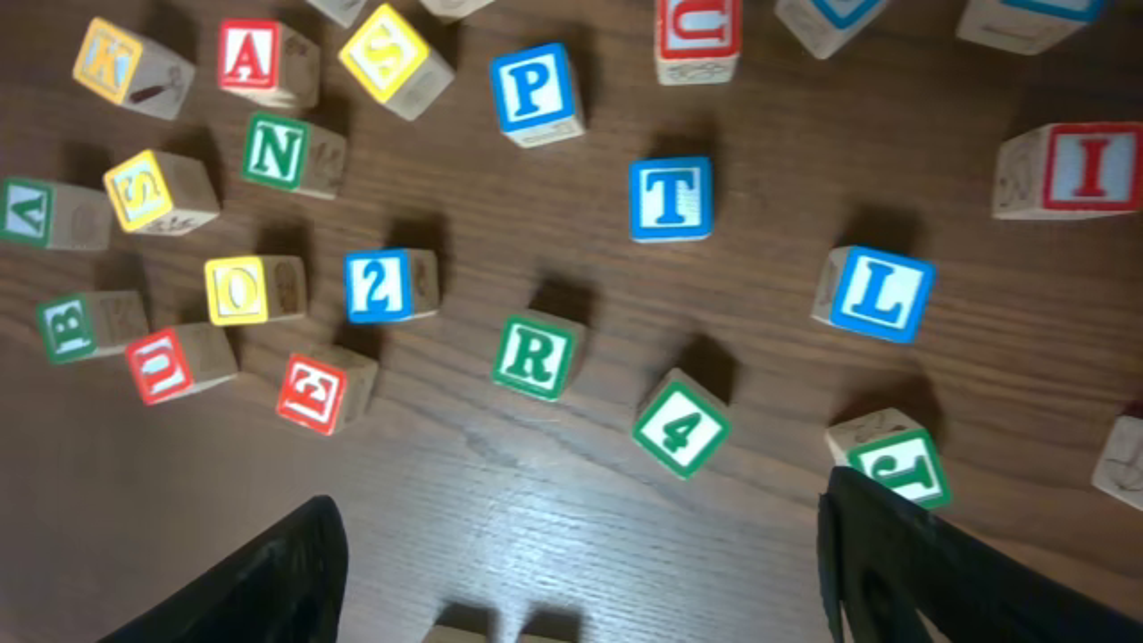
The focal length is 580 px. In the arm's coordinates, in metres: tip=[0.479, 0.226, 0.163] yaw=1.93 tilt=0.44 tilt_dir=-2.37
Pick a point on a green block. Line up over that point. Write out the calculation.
Green block: pixel (275, 134)
Spot straight below the gripper: (636, 387)
Error right in the picture ≈ -0.153 m
Error up in the picture ≈ 0.110 m
Picture right, in the arm's axes = (cos(yaw), sin(yaw)) = (cos(1.93), sin(1.93)) = (-0.352, 0.936)
Picture up, in the arm's axes = (-sin(yaw), cos(yaw)) = (-0.936, -0.352)
Move = error right × picture right + error up × picture up = -0.153 × (-0.352, 0.936) + 0.110 × (-0.936, -0.352) = (-0.049, -0.182) m
Target = tip + move = (0.479, 0.226) + (-0.049, -0.182) = (0.430, 0.044) m
Length of the move = √((-0.049)² + (-0.182)²) = 0.188 m
Lined up already (within 0.02 m)? 0.188 ≥ 0.02, so no
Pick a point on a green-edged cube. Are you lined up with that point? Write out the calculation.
Green-edged cube: pixel (684, 417)
Spot straight below the gripper: (636, 387)
Error right in the picture ≈ 0.021 m
Error up in the picture ≈ -0.007 m
Picture right, in the arm's axes = (cos(yaw), sin(yaw)) = (cos(1.93), sin(1.93)) = (-0.352, 0.936)
Picture up, in the arm's axes = (-sin(yaw), cos(yaw)) = (-0.936, -0.352)
Move = error right × picture right + error up × picture up = 0.021 × (-0.352, 0.936) + (-0.007) × (-0.936, -0.352) = (-0.001, 0.022) m
Target = tip + move = (0.479, 0.226) + (-0.001, 0.022) = (0.478, 0.248) m
Length of the move = √((-0.001)² + 0.022²) = 0.022 m
Lined up (within 0.02 m)? 0.022 ≥ 0.02, so no
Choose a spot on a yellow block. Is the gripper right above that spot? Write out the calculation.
Yellow block: pixel (383, 54)
Spot straight below the gripper: (636, 387)
Error right in the picture ≈ -0.101 m
Error up in the picture ≈ 0.140 m
Picture right, in the arm's axes = (cos(yaw), sin(yaw)) = (cos(1.93), sin(1.93)) = (-0.352, 0.936)
Picture up, in the arm's axes = (-sin(yaw), cos(yaw)) = (-0.936, -0.352)
Move = error right × picture right + error up × picture up = -0.101 × (-0.352, 0.936) + 0.140 × (-0.936, -0.352) = (-0.095, -0.144) m
Target = tip + move = (0.479, 0.226) + (-0.095, -0.144) = (0.384, 0.082) m
Length of the move = √((-0.095)² + (-0.144)²) = 0.173 m
Lined up (within 0.02 m)? 0.173 ≥ 0.02, so no
